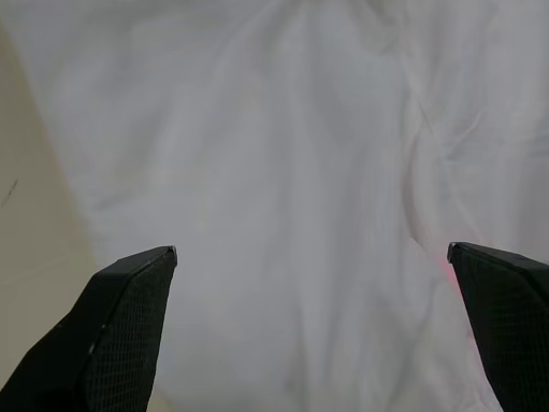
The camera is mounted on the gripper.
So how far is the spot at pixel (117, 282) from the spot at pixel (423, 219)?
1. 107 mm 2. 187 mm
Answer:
2. 187 mm
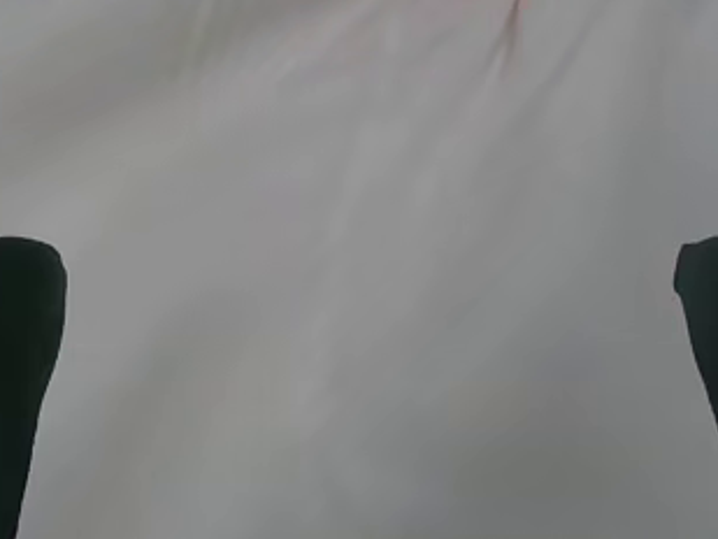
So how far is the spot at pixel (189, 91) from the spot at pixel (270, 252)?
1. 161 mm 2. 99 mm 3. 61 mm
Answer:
3. 61 mm
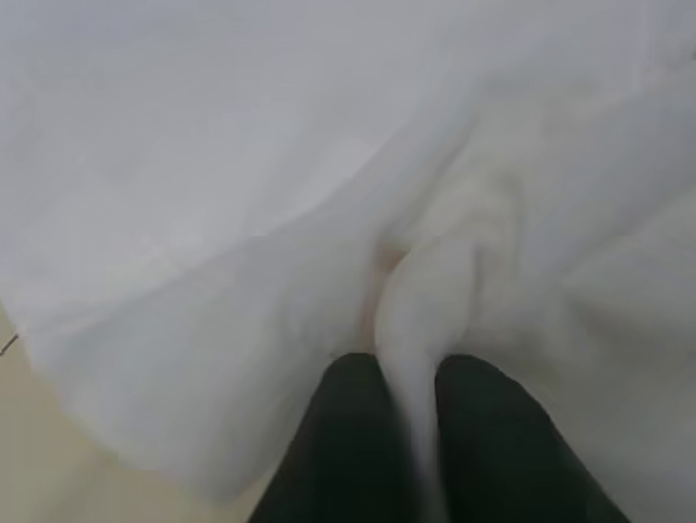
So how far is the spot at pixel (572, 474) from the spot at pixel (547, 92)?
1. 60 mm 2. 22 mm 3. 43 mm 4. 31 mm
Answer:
1. 60 mm
